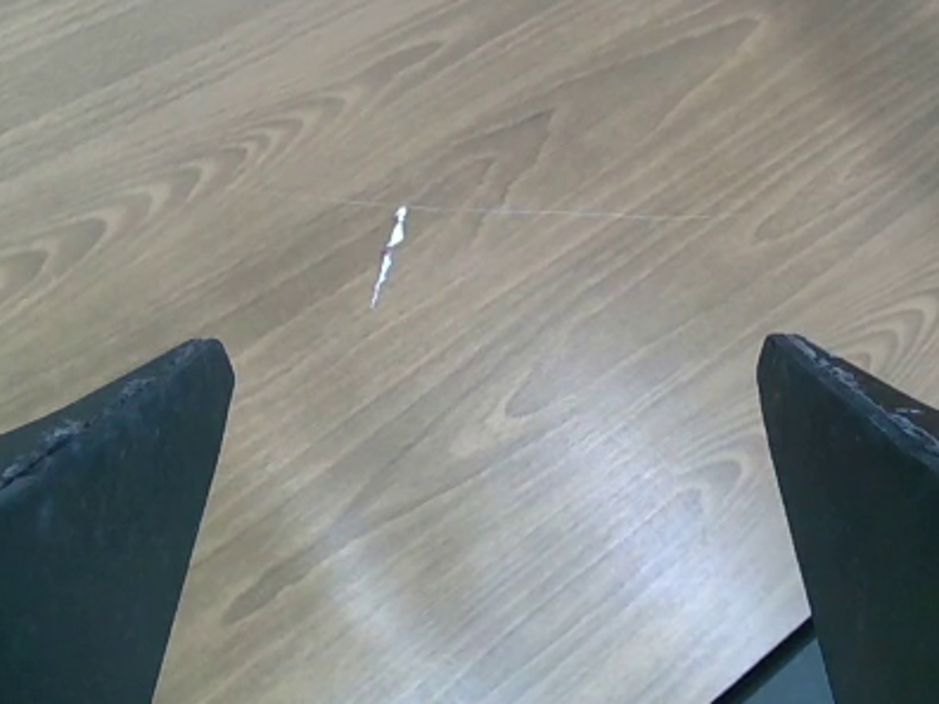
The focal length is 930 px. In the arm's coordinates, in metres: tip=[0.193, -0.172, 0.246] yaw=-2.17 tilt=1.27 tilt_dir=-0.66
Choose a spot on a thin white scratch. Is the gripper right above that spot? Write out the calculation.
Thin white scratch: pixel (401, 216)
Where the gripper would land: (381, 514)
Error right in the picture: about 0.003 m
Error up in the picture: about 0.132 m
Picture right, in the arm's axes = (cos(yaw), sin(yaw)) = (cos(-2.17), sin(-2.17)) = (-0.564, -0.826)
Picture up, in the arm's axes = (-sin(yaw), cos(yaw)) = (0.826, -0.564)
Move = error right * picture right + error up * picture up = 0.003 * (-0.564, -0.826) + 0.132 * (0.826, -0.564) = (0.107, -0.077) m
Goal = tip + move = (0.193, -0.172) + (0.107, -0.077) = (0.300, -0.249) m
Length of the move = sqrt(0.107^2 + (-0.077)^2) = 0.132 m
Lined up (within 0.02 m)? 0.132 >= 0.02, so no
